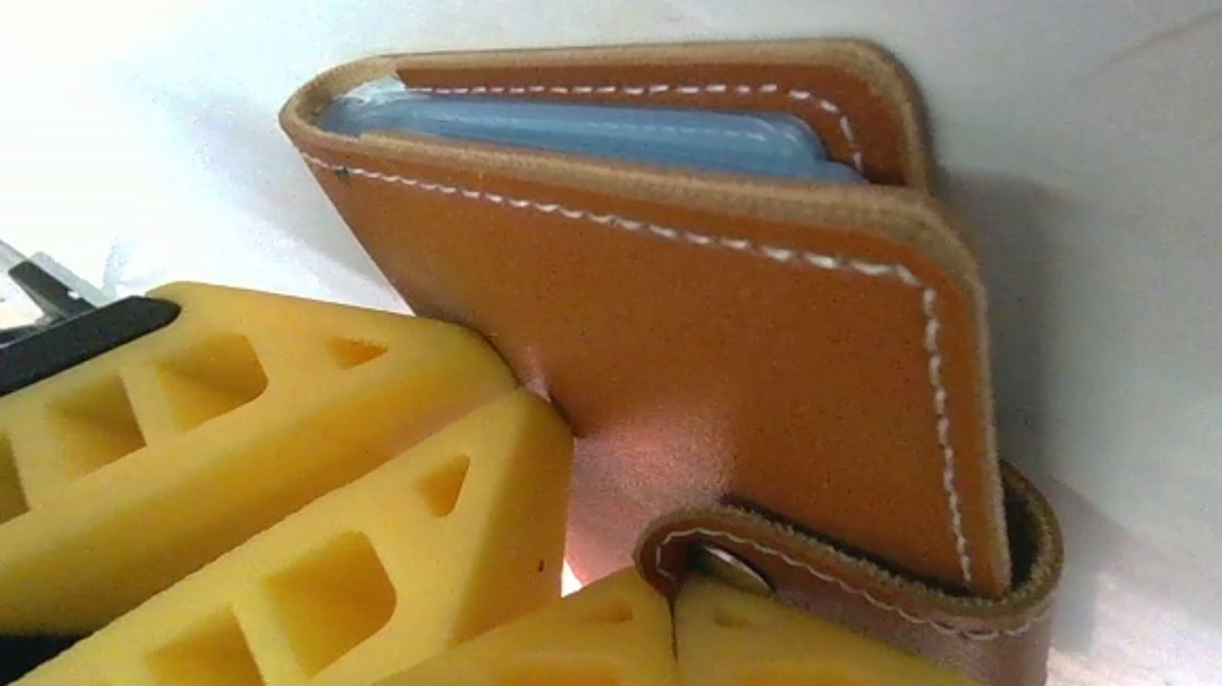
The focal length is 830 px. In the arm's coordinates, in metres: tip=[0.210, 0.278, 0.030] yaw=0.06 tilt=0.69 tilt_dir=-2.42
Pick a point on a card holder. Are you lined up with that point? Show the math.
Card holder: at (756, 347)
Spot straight below the gripper: (776, 467)
Gap right in the image: about 0.003 m
Gap up in the image: about 0.045 m
Image right, in the arm's axes = (cos(yaw), sin(yaw)) = (cos(0.06), sin(0.06)) = (0.998, 0.060)
Image up, in the arm's axes = (-sin(yaw), cos(yaw)) = (-0.060, 0.998)
Move = gap right * image right + gap up * image up = 0.003 * (0.998, 0.060) + 0.045 * (-0.060, 0.998) = (0.000, 0.045) m
New position = tip + move = (0.210, 0.278) + (0.000, 0.045) = (0.210, 0.323) m
Length of the move = sqrt(0.000^2 + 0.045^2) = 0.045 m
Lined up (within 0.02 m)? 0.045 >= 0.02, so no
